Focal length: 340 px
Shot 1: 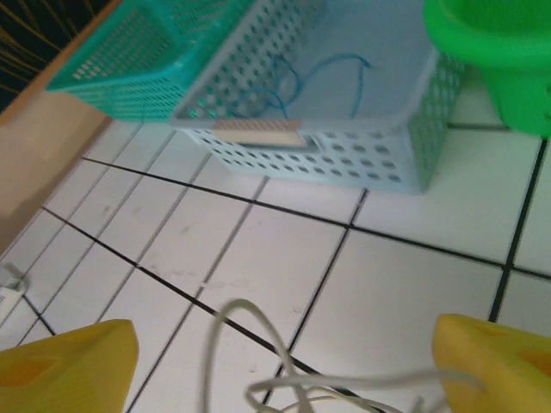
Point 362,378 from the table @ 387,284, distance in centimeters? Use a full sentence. Point 362,378 and the table @ 387,284 sit about 5.8 cm from each other.
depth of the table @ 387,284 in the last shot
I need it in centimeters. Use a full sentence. Looking through the camera, the table @ 387,284 in the last shot is about 21.4 cm away.
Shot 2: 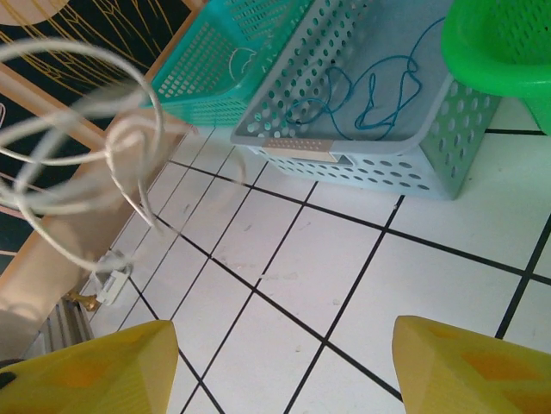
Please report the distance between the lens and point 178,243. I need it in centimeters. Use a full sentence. The distance from the camera to point 178,243 comes out to 47.9 cm.
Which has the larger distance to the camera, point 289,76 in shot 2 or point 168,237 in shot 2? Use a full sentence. Comparing point 168,237 in shot 2 and point 289,76 in shot 2, the more distant object is point 168,237 in shot 2.
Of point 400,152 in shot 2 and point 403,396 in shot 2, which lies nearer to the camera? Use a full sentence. Comparing point 400,152 in shot 2 and point 403,396 in shot 2, the smaller distance from the camera belongs to point 403,396 in shot 2.
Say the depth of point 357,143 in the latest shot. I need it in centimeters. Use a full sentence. Seen from the camera, point 357,143 in the latest shot lies at a depth of 21.9 cm.
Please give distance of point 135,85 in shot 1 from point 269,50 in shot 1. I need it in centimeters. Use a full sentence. The distance from point 135,85 in shot 1 to point 269,50 in shot 1 is 15.3 cm.
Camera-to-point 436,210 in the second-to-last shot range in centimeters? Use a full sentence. Point 436,210 in the second-to-last shot lies at roughly 22.4 cm from the camera.
